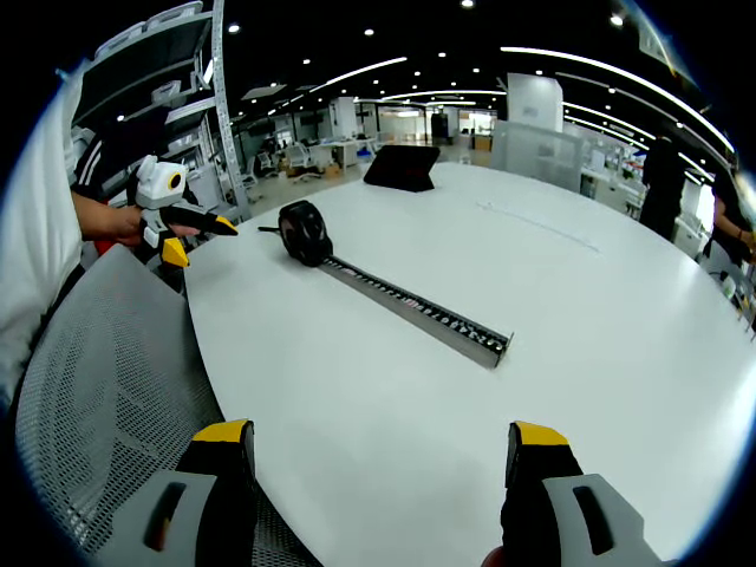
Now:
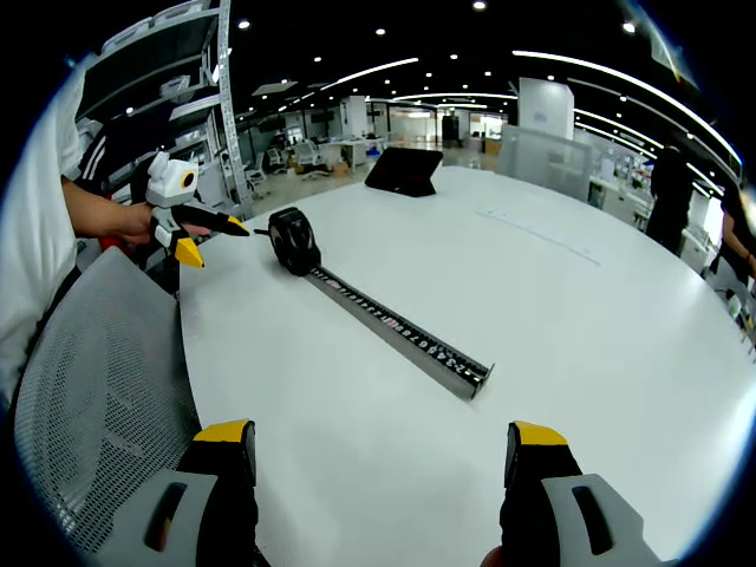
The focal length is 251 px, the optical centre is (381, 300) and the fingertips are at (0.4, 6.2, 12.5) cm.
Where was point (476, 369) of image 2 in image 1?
[497, 339]
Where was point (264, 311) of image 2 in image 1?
[275, 303]
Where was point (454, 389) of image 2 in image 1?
[476, 359]
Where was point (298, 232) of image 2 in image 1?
[311, 223]
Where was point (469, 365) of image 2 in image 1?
[490, 336]
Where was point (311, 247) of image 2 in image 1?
[323, 238]
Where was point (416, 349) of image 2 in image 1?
[437, 324]
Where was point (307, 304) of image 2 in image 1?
[322, 293]
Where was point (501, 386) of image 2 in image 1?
[520, 355]
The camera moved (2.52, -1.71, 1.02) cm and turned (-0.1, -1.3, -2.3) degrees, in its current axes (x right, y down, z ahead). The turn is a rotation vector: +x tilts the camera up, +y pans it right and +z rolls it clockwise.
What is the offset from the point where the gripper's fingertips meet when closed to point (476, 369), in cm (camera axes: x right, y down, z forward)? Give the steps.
Match in image 1: (497, 339)
Lens distortion: too large to triangulate
Depth ≈ 18.0 cm
Right of the camera ≈ 7.4 cm
Down from the camera ≈ 5.4 cm
Offset = (right, down, depth) − fingertips = (7.4, 5.4, 18.0) − (0.4, 6.2, 12.5) = (7.0, -0.8, 5.5) cm
Would closing now pinch that exact spot? no
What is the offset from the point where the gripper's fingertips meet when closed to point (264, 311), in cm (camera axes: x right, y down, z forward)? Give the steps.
Match in image 1: (275, 303)
Lens distortion: too large to triangulate
Depth ≈ 27.5 cm
Right of the camera ≈ -13.9 cm
Down from the camera ≈ 1.3 cm
Offset = (right, down, depth) − fingertips = (-13.9, 1.3, 27.5) − (0.4, 6.2, 12.5) = (-14.3, -4.9, 15.0) cm
Would closing now pinch that exact spot? no
